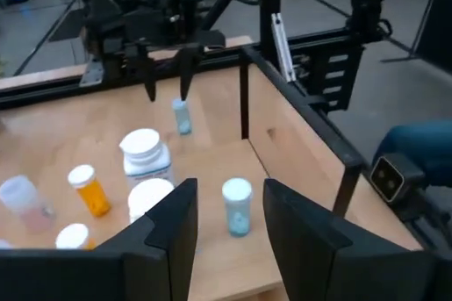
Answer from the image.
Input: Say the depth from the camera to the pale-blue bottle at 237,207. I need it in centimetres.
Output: 25.2
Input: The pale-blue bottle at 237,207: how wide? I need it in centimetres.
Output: 2.2
